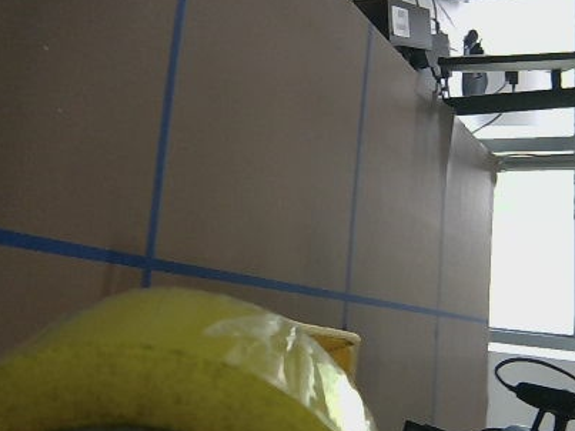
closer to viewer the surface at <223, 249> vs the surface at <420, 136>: The surface at <223, 249>.
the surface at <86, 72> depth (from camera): 51.5 cm.
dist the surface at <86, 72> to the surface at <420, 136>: 78.6 cm.
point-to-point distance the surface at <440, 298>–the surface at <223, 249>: 73.4 cm.
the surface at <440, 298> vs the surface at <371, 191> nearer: The surface at <371, 191>.
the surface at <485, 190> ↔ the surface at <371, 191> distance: 71.1 cm.
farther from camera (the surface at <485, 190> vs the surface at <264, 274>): The surface at <485, 190>.
